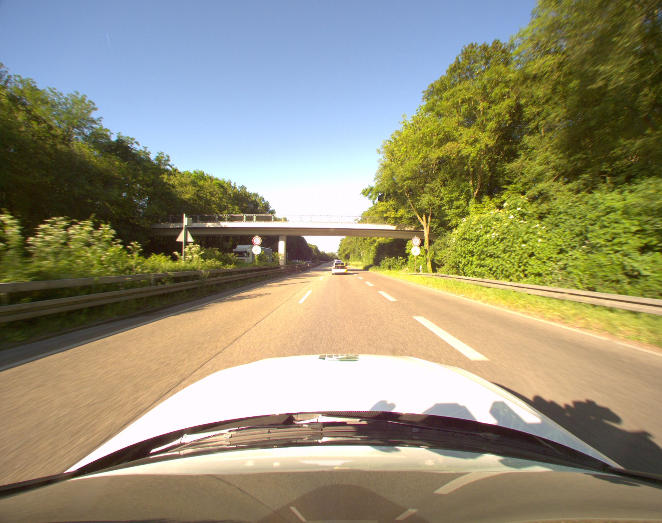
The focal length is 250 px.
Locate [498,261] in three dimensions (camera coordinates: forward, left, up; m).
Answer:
(12.25, -8.04, -0.05)

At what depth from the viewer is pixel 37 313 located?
5.16 m

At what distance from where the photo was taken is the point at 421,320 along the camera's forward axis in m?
6.35

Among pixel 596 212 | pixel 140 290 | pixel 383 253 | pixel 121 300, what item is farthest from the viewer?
pixel 383 253

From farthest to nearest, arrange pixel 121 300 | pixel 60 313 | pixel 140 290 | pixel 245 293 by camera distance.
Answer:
1. pixel 245 293
2. pixel 140 290
3. pixel 121 300
4. pixel 60 313

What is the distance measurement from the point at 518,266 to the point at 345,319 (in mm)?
9704

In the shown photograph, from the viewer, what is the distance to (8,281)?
5026 mm

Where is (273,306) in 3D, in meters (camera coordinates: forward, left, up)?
(8.78, 2.22, -1.62)

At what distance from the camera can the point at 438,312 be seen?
737 centimetres

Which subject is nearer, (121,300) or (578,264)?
(121,300)

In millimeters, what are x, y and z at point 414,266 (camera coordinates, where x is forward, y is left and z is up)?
(27075, -8622, -724)

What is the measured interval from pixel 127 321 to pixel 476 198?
77.3 ft

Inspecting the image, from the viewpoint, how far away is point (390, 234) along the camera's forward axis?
32.9 m

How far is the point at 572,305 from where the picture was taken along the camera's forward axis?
20.3 feet

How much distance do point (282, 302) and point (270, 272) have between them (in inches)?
578

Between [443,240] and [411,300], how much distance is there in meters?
14.3

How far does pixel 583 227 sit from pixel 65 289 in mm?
17559

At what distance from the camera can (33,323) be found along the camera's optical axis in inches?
215

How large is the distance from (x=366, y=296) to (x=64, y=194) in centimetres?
2906

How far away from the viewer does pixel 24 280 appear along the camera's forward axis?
522 centimetres

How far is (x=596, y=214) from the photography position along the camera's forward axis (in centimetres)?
870

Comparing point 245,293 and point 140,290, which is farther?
point 245,293

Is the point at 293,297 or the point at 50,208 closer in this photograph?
the point at 293,297
